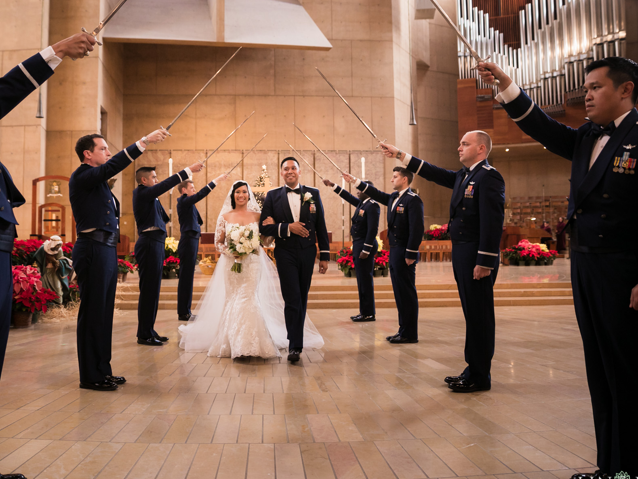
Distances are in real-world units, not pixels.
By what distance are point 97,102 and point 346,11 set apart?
963 centimetres

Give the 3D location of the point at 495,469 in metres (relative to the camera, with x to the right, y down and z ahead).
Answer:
(0.86, 1.12, 2.62)

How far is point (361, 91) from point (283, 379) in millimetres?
16102

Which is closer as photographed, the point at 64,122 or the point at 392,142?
the point at 64,122

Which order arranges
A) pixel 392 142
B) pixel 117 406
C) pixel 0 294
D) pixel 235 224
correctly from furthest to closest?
pixel 392 142, pixel 235 224, pixel 117 406, pixel 0 294

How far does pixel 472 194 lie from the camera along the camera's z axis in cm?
409

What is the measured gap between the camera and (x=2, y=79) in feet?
6.87

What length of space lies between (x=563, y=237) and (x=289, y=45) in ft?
42.3

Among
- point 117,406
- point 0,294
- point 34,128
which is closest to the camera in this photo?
point 0,294

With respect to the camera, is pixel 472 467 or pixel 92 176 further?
pixel 92 176

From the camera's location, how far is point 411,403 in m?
3.71

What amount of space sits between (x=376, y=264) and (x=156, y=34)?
10327 mm

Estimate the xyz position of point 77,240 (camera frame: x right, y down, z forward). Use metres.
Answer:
(-1.96, 0.01, 4.08)

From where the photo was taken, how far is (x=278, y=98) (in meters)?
18.7

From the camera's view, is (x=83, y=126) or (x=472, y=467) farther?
(x=83, y=126)

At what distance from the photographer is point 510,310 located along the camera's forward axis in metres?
9.13

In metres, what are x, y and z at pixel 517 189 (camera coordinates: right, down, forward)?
(8.35, -2.10, 22.39)

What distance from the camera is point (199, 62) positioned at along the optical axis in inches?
722

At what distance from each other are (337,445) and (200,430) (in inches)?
33.0

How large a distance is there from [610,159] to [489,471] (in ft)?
5.12

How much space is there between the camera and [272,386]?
13.5ft

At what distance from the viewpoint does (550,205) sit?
71.4 ft

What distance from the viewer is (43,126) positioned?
14.1m
